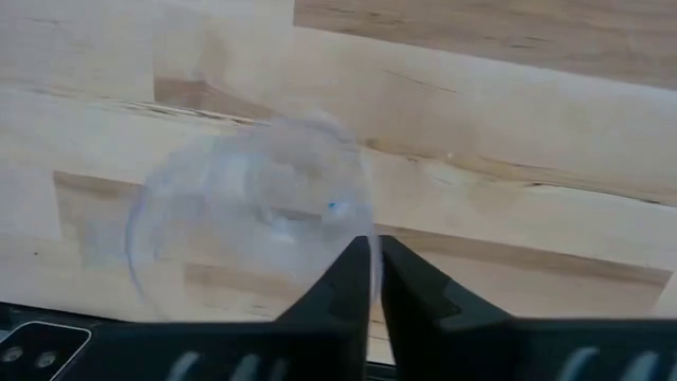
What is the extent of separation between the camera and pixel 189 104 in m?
0.17

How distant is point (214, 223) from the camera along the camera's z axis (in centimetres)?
18.5

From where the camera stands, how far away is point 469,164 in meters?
0.17

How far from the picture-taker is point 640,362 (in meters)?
0.04

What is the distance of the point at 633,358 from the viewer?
0.117 ft

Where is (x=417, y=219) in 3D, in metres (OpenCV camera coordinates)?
(0.038, 0.015, 0.184)

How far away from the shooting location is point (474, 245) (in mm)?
188

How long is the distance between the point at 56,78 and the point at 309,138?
0.12m

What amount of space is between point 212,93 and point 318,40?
56 millimetres

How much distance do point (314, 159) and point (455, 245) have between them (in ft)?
0.29

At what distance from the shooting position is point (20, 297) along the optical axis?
208 mm

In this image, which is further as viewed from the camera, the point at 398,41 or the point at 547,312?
the point at 547,312

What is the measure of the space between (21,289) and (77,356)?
6.3 centimetres

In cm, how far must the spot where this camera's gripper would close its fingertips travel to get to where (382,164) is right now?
7.1

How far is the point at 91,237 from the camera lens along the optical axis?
19.2 cm

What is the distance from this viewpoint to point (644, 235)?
18.1 centimetres

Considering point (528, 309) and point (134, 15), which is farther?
point (528, 309)

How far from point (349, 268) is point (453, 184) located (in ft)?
0.37

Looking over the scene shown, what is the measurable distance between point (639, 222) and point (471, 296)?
0.560 feet

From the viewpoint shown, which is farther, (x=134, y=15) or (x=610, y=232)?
(x=610, y=232)

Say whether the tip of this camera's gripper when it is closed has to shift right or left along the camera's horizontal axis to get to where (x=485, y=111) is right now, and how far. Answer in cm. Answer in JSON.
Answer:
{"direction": "right", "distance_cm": 5.4}

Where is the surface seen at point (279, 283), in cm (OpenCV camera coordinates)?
(-3.8, 5.3, 19.7)

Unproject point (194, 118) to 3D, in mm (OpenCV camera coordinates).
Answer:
(-74, -35, 167)

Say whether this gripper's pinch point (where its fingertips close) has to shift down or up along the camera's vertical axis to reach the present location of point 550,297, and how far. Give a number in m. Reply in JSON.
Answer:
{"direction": "down", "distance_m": 0.043}

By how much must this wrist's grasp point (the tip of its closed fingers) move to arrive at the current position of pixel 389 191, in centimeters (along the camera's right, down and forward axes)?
(1.2, -1.8, 6.9)
